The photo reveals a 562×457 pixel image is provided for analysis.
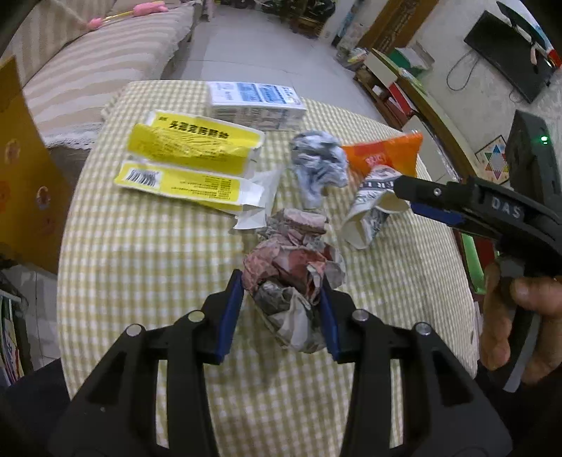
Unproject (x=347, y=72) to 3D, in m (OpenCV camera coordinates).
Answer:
(0.702, -1.533, 1.778)

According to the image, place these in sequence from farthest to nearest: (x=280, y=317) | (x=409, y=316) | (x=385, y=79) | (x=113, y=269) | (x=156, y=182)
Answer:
(x=385, y=79) > (x=409, y=316) > (x=156, y=182) > (x=113, y=269) > (x=280, y=317)

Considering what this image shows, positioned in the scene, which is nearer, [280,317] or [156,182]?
[280,317]

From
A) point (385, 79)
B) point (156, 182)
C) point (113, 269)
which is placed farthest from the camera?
point (385, 79)

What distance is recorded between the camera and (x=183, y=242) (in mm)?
154

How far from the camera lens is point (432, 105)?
108.3 cm

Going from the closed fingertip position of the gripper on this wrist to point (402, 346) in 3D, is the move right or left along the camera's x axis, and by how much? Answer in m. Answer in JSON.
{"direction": "right", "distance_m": 0.046}

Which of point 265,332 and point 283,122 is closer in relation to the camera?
point 265,332

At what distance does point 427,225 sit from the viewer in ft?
0.897

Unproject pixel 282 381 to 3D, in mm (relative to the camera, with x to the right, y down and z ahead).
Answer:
(2, 120, 129)

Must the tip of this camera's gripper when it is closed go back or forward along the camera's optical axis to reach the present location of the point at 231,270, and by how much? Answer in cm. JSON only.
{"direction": "forward", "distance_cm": 2.7}

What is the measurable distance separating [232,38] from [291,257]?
2.171 metres

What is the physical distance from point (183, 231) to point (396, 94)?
1762 millimetres

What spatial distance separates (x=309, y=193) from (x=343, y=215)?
60mm

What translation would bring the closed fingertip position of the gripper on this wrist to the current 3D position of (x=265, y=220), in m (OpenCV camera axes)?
(-0.012, -0.035, 0.042)

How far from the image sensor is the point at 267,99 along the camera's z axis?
207 millimetres

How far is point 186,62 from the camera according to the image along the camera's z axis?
1.016 meters

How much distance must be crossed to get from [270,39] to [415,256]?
237.1 cm

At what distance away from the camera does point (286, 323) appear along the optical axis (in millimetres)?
94

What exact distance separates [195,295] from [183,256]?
0.031 m

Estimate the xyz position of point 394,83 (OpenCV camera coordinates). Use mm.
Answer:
(889, -1066, 1262)

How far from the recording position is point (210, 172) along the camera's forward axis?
0.163 m

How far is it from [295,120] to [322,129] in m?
0.062

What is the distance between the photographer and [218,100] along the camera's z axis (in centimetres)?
18.4

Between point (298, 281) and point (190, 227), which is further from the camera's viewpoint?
point (190, 227)

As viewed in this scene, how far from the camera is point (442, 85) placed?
1.163 meters

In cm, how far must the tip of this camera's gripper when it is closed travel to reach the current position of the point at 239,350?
6.4
